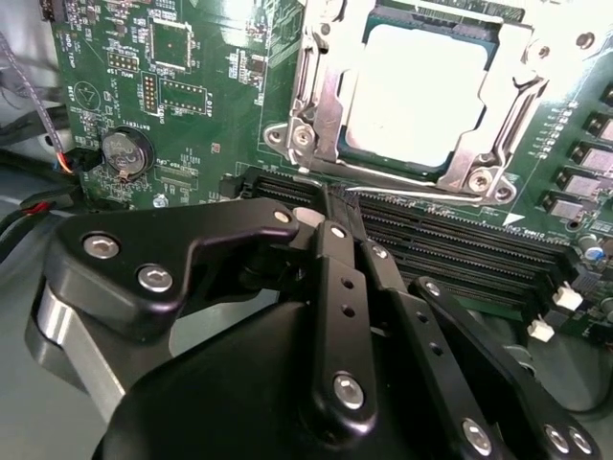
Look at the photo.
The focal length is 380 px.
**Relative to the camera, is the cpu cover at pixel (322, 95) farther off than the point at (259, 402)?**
Yes

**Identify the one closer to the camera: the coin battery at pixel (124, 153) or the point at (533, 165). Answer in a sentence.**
For the coin battery at pixel (124, 153) versus the point at (533, 165), closer to the camera is the point at (533, 165).

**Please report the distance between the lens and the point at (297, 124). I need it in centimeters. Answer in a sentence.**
Measured from the camera, the point at (297, 124) is 14.6 centimeters away.

